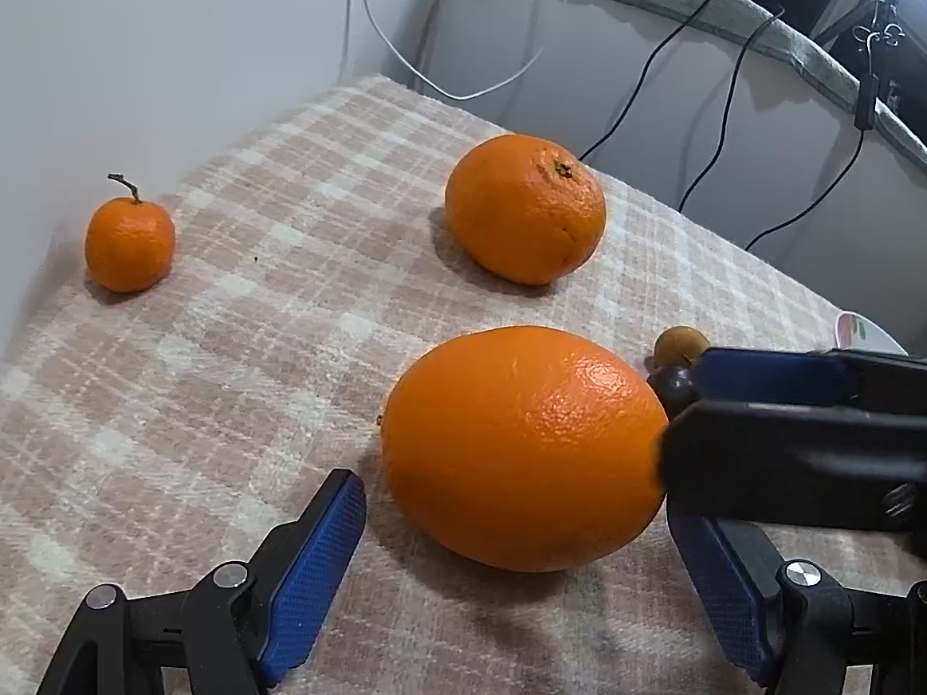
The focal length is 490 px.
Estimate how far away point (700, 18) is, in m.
0.381
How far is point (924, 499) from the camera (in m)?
0.050
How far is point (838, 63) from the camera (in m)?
0.412
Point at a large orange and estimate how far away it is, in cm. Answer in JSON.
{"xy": [519, 440], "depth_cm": 9.7}
